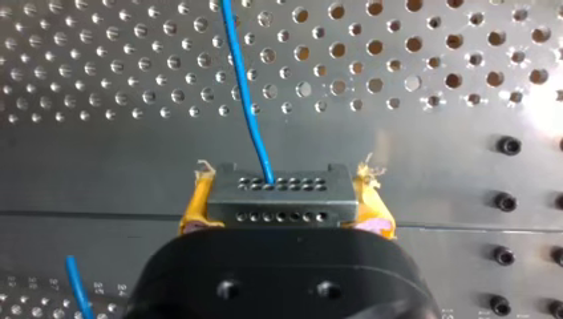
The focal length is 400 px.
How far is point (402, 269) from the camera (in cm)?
7.9
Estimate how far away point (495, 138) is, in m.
0.211
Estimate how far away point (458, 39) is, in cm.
20.7
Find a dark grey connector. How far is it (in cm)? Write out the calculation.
Position in the image: (279, 205)
Edge pixels: (210, 196), (355, 196)
Size in pixels = 355 − 210 = 145 px
Actual size ≈ 4.1 cm
Depth = focal length × actual size / size in pixels = 400 × 4.1 / 145 = 11.3 cm
